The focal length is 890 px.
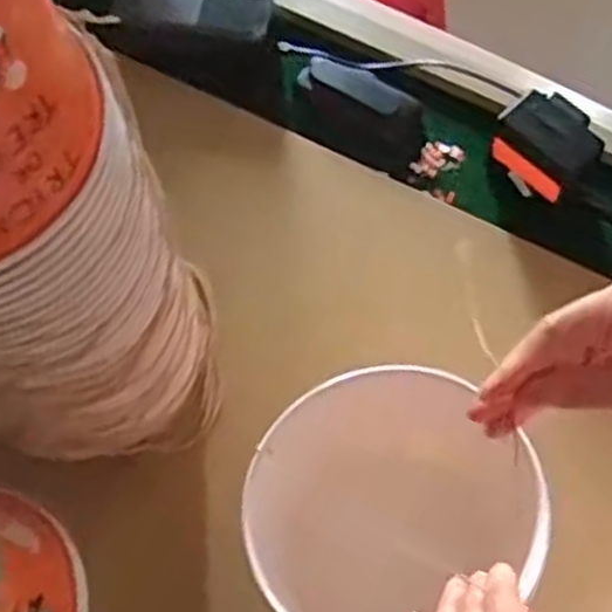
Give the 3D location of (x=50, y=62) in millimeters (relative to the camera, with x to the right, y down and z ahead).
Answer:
(-102, -99, 373)

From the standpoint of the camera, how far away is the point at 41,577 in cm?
54.1

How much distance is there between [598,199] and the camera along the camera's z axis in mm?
659

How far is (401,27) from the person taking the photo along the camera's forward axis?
2.553 feet

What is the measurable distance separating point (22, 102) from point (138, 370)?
0.224 m

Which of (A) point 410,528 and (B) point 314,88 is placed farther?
(B) point 314,88

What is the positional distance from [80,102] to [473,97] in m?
0.428

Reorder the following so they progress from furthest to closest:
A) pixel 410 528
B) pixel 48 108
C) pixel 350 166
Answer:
pixel 350 166, pixel 410 528, pixel 48 108

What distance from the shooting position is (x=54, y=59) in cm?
37.7

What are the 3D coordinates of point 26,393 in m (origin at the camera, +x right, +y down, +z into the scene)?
(-0.148, 0.047, 0.496)

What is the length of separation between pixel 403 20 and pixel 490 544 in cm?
48.4

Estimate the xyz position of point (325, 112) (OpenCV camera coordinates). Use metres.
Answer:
(0.018, -0.164, 0.754)

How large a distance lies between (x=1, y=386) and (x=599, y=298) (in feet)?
1.009

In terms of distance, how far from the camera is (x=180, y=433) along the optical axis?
24.83 inches

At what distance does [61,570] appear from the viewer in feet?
1.893

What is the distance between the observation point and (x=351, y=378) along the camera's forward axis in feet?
1.680

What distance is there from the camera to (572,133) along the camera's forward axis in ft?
2.172

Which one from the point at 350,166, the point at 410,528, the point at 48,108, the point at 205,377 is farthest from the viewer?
the point at 350,166

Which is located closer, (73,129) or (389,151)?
(73,129)

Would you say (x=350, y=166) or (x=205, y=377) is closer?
(x=205, y=377)

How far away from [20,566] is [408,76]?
48.1cm

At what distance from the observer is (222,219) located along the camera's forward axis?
69.2 cm

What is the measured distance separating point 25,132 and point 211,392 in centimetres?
31.5
